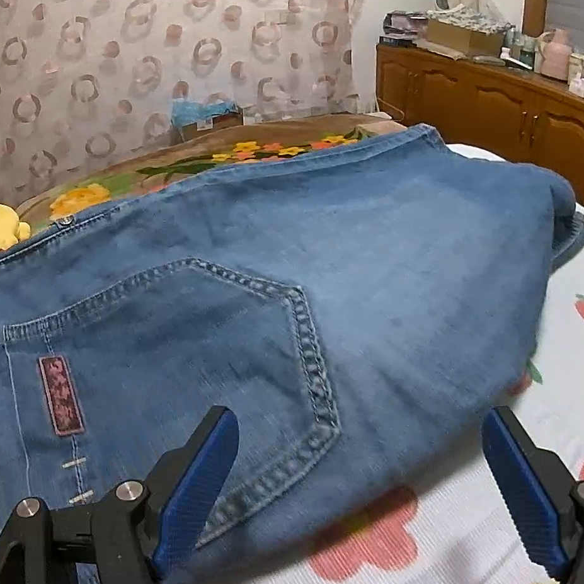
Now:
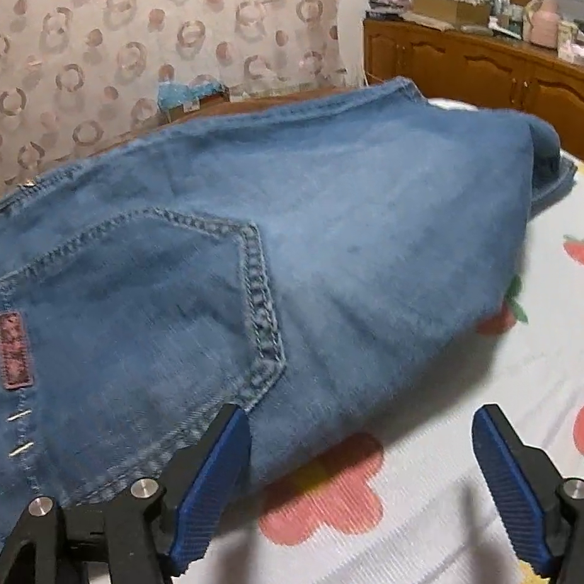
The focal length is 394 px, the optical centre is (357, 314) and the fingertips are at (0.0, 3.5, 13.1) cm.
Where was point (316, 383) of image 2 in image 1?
[368, 447]
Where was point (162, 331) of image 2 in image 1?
[215, 388]
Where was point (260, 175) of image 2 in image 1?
[297, 230]
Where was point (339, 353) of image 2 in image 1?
[387, 420]
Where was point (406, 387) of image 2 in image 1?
[442, 449]
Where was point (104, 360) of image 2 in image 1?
[158, 414]
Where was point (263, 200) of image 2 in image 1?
[302, 257]
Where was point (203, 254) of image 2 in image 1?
[251, 313]
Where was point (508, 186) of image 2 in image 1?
[531, 257]
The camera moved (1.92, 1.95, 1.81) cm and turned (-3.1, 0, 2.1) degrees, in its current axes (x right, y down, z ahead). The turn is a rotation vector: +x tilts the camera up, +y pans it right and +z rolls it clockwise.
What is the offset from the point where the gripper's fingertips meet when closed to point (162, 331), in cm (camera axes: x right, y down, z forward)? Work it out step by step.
Match in image 1: (215, 388)
Lens distortion: too large to triangulate
Depth ~ 14.8 cm
Right of the camera ~ -8.0 cm
Down from the camera ~ 0.7 cm
From the fingertips = (right, down, depth) - fingertips = (-8.0, 0.7, 14.8) - (0.0, 3.5, 13.1) = (-8.0, -2.8, 1.7) cm
If I closed now, would that point be between the fingertips? no
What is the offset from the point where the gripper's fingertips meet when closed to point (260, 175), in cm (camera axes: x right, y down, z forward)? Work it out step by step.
Match in image 1: (297, 230)
Lens distortion: too large to triangulate
Depth ~ 23.3 cm
Right of the camera ~ -6.1 cm
Down from the camera ~ -8.8 cm
From the fingertips = (right, down, depth) - fingertips = (-6.1, -8.8, 23.3) - (0.0, 3.5, 13.1) = (-6.1, -12.3, 10.2) cm
If I closed now, would that point be between the fingertips? no
